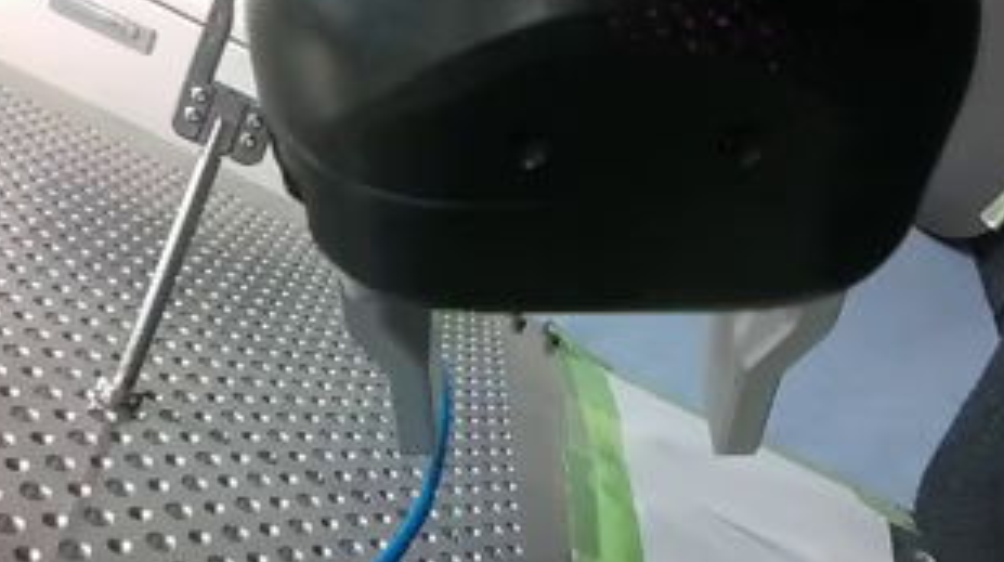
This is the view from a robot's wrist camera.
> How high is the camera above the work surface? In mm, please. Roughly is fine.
about 186 mm
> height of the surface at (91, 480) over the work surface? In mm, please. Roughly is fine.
about 0 mm
